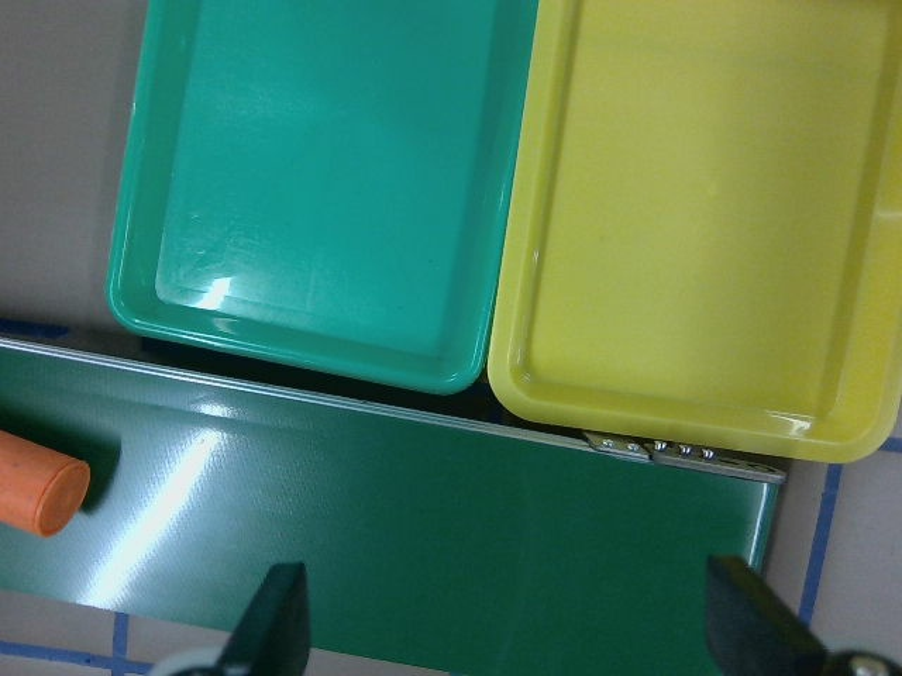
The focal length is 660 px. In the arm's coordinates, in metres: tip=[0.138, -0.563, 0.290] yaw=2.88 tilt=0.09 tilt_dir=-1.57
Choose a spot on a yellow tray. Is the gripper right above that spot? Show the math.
Yellow tray: at (699, 292)
Going straight down, the gripper lands at: (485, 426)
Offset right in the picture ≈ 0.146 m
Offset up in the picture ≈ 0.078 m
Picture right, in the arm's axes = (cos(yaw), sin(yaw)) = (cos(2.88), sin(2.88)) = (-0.966, 0.259)
Picture up, in the arm's axes = (-sin(yaw), cos(yaw)) = (-0.259, -0.966)
Move = offset right * picture right + offset up * picture up = 0.146 * (-0.966, 0.259) + 0.078 * (-0.259, -0.966) = (-0.161, -0.038) m
Goal = tip + move = (0.138, -0.563) + (-0.161, -0.038) = (-0.023, -0.601) m
Length of the move = sqrt((-0.161)^2 + (-0.038)^2) = 0.165 m
Lined up (within 0.02 m)? 0.165 >= 0.02, so no
